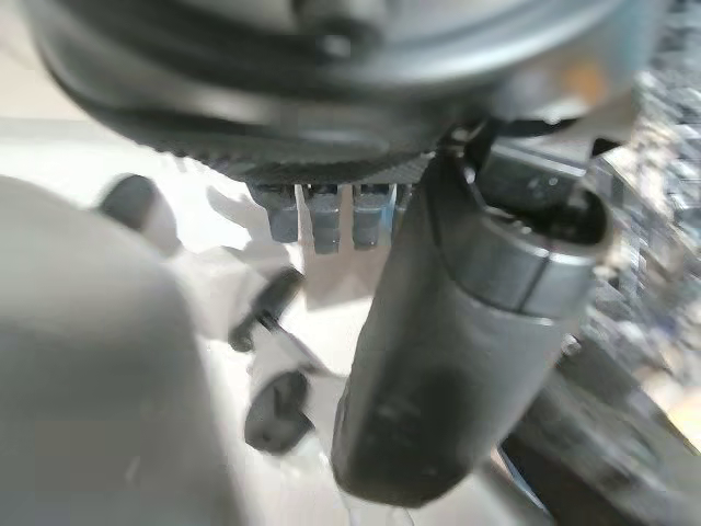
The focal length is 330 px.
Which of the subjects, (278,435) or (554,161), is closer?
(554,161)

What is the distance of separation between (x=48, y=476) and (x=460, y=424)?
0.450 ft

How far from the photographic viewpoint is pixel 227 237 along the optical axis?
24.04 inches

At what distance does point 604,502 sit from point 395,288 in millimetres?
158

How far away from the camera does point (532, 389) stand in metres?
0.06

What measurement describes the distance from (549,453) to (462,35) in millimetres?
173

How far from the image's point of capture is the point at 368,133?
53 mm

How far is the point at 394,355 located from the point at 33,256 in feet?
0.61

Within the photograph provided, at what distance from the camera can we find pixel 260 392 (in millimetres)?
355

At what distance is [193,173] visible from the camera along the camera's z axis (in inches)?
23.28

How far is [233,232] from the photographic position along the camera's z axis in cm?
61.7

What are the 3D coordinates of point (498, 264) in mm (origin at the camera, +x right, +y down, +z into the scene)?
(18, -2, 47)

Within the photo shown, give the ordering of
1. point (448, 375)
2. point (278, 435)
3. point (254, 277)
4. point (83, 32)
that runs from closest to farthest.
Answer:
point (83, 32)
point (448, 375)
point (278, 435)
point (254, 277)

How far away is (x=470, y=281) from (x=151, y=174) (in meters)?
0.65

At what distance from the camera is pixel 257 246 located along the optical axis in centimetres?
62.7

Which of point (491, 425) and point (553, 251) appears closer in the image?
point (553, 251)

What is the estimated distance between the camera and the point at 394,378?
0.223 ft

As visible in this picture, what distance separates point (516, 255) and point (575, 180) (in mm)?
17

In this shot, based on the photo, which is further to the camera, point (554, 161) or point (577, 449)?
point (577, 449)

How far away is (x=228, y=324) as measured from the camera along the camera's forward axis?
1.809 ft

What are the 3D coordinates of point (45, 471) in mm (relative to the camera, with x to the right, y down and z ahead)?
(-108, 65, 110)

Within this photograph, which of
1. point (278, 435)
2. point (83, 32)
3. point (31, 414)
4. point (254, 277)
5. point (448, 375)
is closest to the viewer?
point (83, 32)

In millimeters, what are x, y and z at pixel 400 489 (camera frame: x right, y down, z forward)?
(8, 55, 87)
